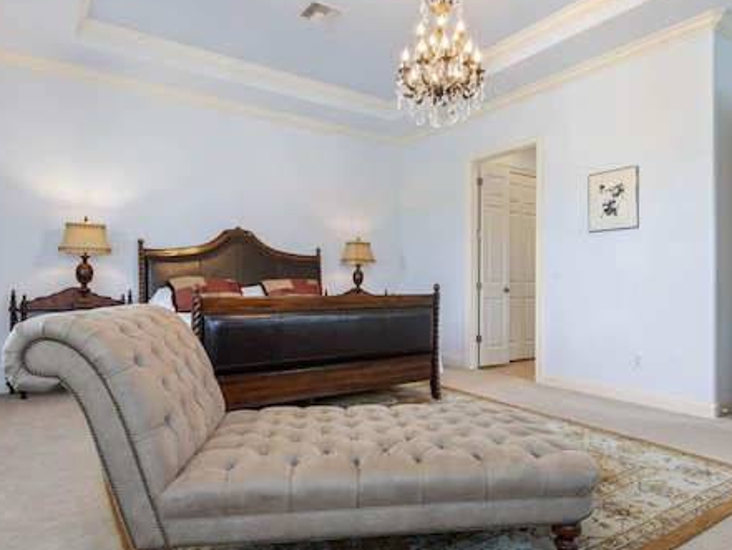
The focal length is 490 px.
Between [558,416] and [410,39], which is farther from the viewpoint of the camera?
[410,39]

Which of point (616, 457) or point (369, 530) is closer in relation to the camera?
point (369, 530)

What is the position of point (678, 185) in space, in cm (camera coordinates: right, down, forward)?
(245, -70, 378)

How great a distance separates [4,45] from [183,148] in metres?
1.63

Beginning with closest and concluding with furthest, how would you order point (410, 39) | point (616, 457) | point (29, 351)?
point (29, 351) → point (616, 457) → point (410, 39)

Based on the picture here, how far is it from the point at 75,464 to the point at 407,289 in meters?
4.61

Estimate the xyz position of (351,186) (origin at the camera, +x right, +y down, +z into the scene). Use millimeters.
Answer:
(-188, -1148, 6387)

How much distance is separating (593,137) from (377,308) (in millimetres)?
2509

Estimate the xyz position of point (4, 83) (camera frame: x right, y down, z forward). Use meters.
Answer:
(-3.19, -1.68, 4.39)

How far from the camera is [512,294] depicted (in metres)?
6.21

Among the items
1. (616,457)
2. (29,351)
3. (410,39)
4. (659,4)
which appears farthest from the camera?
(410,39)

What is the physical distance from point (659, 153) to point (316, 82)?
3.42 m

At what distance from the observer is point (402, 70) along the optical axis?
327 centimetres

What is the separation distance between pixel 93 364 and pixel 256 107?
4.68 m

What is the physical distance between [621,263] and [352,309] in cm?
236

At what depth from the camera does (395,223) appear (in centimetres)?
676

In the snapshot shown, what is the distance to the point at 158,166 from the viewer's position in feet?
16.7

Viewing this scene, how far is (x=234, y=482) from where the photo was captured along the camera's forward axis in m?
1.46

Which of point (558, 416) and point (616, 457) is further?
point (558, 416)

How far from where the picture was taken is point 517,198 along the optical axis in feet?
20.8

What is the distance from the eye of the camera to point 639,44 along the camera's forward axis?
13.0ft

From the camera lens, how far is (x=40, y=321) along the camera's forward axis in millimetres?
1416

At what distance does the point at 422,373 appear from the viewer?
425 centimetres
